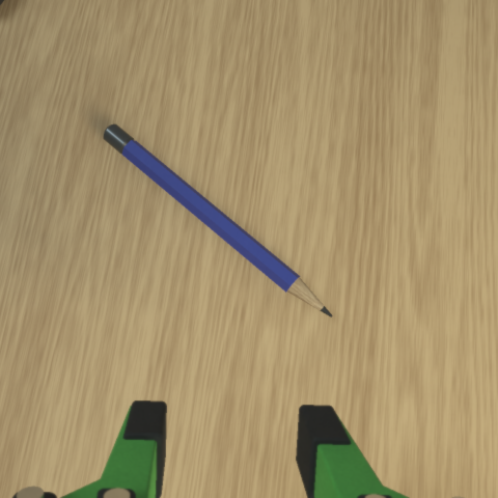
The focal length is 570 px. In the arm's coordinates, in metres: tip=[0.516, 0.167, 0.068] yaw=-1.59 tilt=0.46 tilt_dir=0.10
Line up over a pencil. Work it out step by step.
Pencil: at (212, 216)
Going straight down, the gripper lands at: (230, 427)
Gap right in the picture ≈ -0.007 m
Gap up in the picture ≈ 0.078 m
Picture right, in the arm's axes = (cos(yaw), sin(yaw)) = (cos(-1.59), sin(-1.59)) = (-0.019, -1.000)
Picture up, in the arm's axes = (-sin(yaw), cos(yaw)) = (1.000, -0.019)
Move = gap right · picture right + gap up · picture up = -0.007 · (-0.019, -1.000) + 0.078 · (1.000, -0.019) = (0.078, 0.006) m
Target = tip + move = (0.516, 0.167) + (0.078, 0.006) = (0.594, 0.173) m
Distance to move = √(0.078² + 0.006²) = 0.078 m
Already lined up (within 0.02 m)? 0.078 ≥ 0.02, so no
